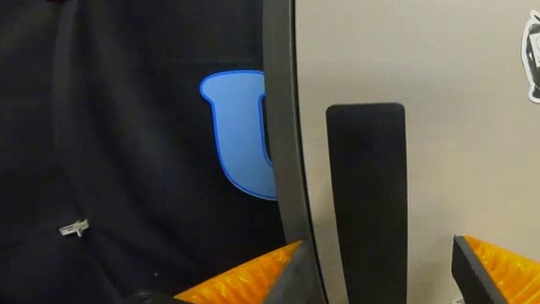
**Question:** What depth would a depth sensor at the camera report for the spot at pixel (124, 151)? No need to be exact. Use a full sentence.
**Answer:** The spot at pixel (124, 151) appears at a camera distance of 0.66m.

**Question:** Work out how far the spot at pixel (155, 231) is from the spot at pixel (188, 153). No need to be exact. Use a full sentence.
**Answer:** Taking depth into account, the spot at pixel (155, 231) and the spot at pixel (188, 153) are 0.25m apart.

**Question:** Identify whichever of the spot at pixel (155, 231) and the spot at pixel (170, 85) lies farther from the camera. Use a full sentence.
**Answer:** Ranking the spot at pixel (155, 231) and the spot at pixel (170, 85) by depth, the farther comes out as the spot at pixel (155, 231).

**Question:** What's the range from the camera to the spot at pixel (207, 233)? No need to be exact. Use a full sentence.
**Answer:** The camera sees the spot at pixel (207, 233) at a depth of 0.69m.

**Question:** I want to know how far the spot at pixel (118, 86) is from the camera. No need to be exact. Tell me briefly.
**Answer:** The depth at the spot at pixel (118, 86) is 0.63m.

